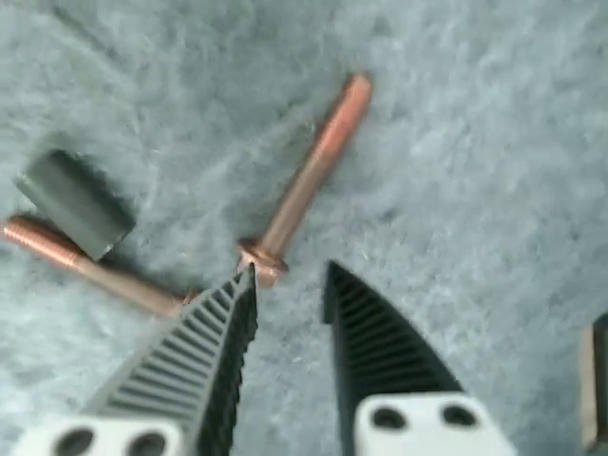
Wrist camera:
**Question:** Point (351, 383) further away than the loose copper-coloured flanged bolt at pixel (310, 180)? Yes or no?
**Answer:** No.

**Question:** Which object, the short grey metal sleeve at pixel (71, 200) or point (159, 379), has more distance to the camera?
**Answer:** The short grey metal sleeve at pixel (71, 200).

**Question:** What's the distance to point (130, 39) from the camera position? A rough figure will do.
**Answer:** 128 millimeters.

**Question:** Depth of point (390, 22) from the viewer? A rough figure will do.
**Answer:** 124 millimeters.

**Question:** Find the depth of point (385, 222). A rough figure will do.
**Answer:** 143 millimeters.

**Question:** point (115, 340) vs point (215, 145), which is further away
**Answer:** Point (115, 340).

